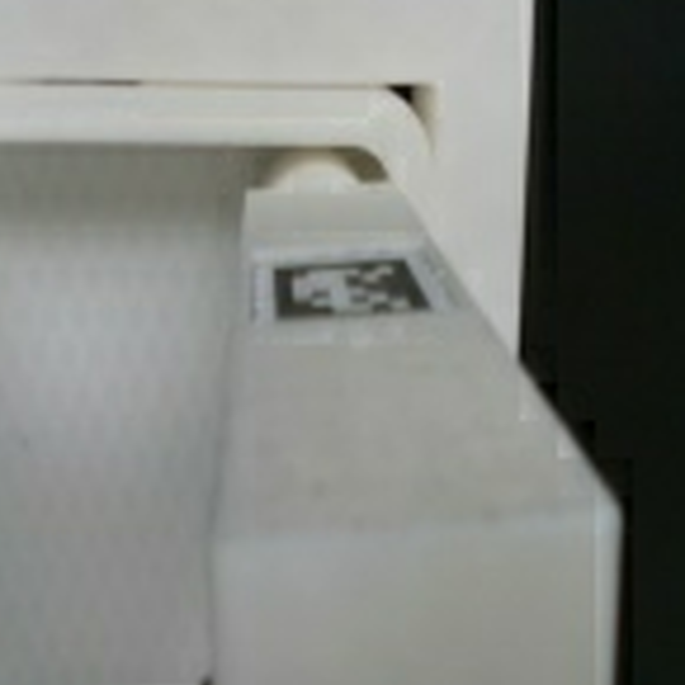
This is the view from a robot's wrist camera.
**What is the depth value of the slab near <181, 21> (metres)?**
Its depth is about 0.155 m.

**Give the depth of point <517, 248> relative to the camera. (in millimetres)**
The camera is 168 mm from point <517, 248>.

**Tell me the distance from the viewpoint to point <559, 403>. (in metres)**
It's 0.206 m away.

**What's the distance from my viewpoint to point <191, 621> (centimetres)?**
20.0 cm.

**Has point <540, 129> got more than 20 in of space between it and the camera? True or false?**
False

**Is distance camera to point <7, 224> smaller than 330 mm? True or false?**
True

